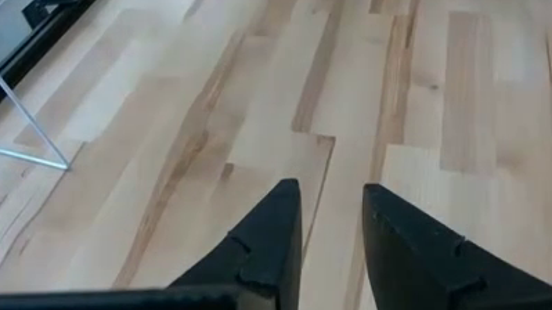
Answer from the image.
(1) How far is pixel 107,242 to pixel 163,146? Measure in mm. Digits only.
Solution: 98
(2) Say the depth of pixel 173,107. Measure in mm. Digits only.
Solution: 440
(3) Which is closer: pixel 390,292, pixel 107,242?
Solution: pixel 390,292
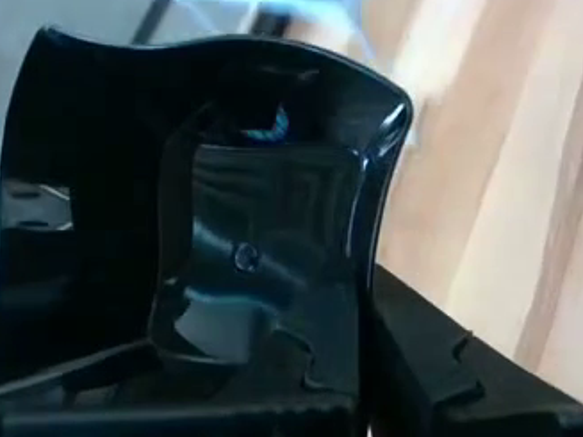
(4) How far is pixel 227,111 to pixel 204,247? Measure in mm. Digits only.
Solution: 34
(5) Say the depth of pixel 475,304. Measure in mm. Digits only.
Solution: 321
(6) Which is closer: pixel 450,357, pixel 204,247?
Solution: pixel 450,357
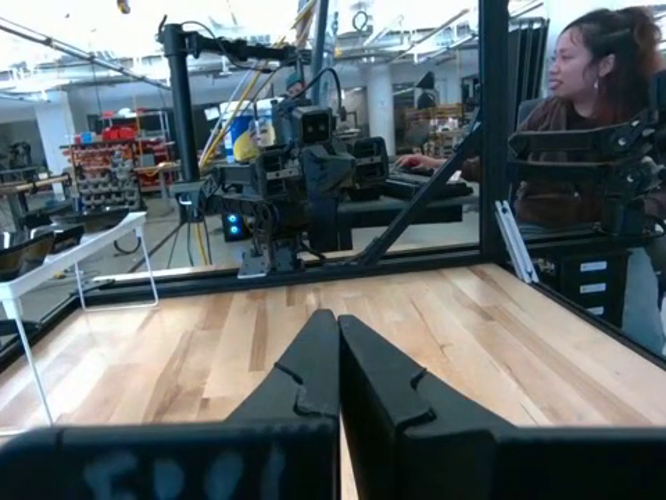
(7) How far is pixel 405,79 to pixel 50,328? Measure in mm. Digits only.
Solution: 3621
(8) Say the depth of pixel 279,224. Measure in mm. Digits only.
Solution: 723
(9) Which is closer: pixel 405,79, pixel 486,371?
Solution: pixel 486,371
